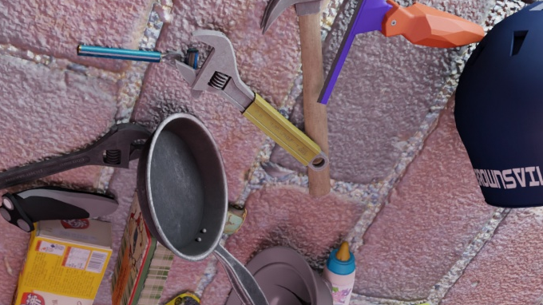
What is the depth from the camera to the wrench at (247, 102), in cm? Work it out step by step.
Opposite edges: (195, 30), (313, 169)
True span across the line of sight ~ 22.9 cm
Span in the image = sqrt((313 - 195)**2 + (169 - 30)**2) = 182 px
Focal length ~ 730 px
Depth = focal length * true span / span in the image = 730 * 22.9 / 182 = 91.9 cm
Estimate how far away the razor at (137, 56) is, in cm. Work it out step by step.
Opposite edges: (78, 44), (199, 59)
True span across the line of sight ~ 14.6 cm
Span in the image = sqrt((199 - 78)**2 + (59 - 44)**2) = 122 px
Depth = focal length * true span / span in the image = 730 * 14.6 / 122 = 87.4 cm
